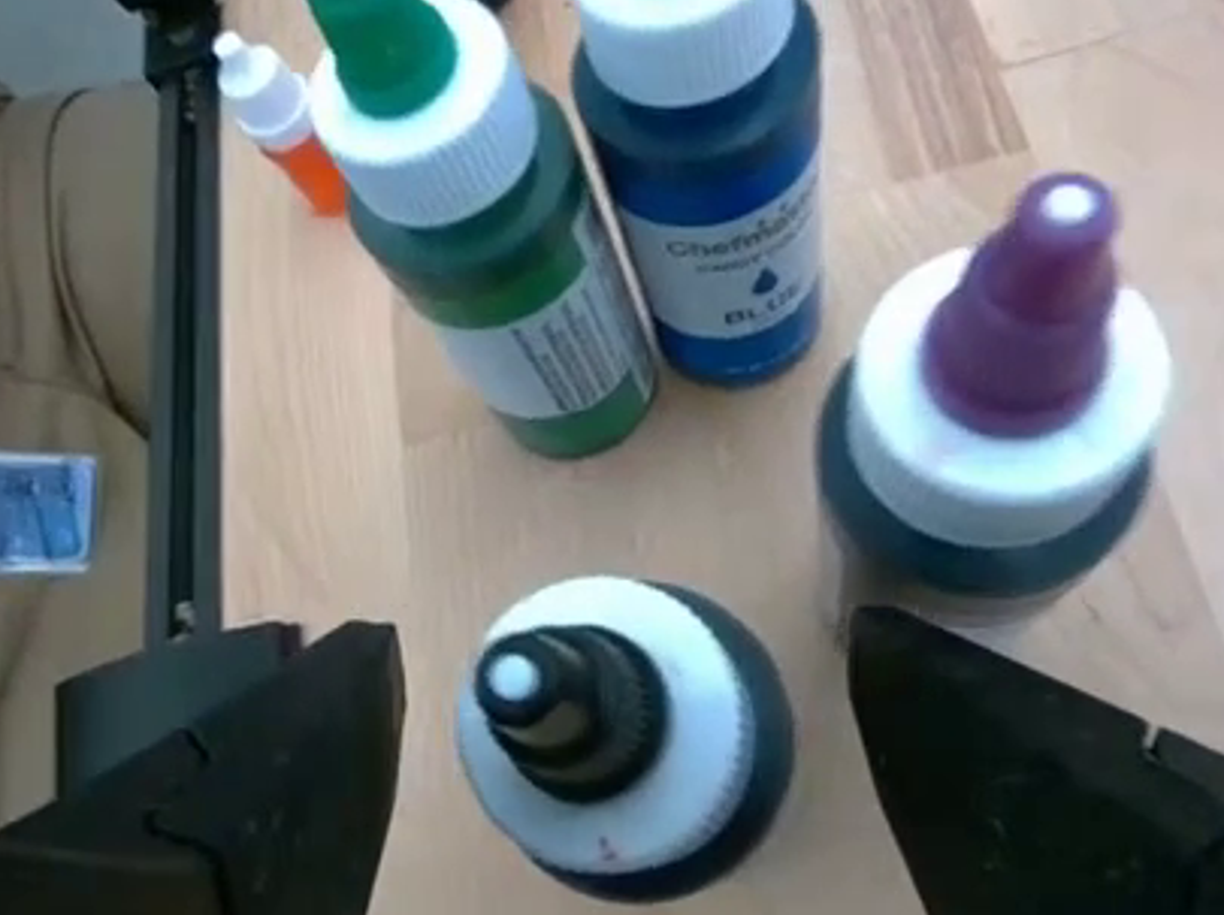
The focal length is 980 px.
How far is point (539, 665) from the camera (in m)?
0.082
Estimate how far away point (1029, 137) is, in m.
0.200
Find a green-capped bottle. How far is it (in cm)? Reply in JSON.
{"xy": [476, 200], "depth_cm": 12.8}
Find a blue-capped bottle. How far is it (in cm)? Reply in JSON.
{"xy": [708, 140], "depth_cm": 13.2}
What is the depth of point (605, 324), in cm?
16.3
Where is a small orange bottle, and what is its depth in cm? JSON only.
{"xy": [276, 113], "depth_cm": 21.3}
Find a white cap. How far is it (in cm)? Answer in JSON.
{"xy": [702, 750], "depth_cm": 9.1}
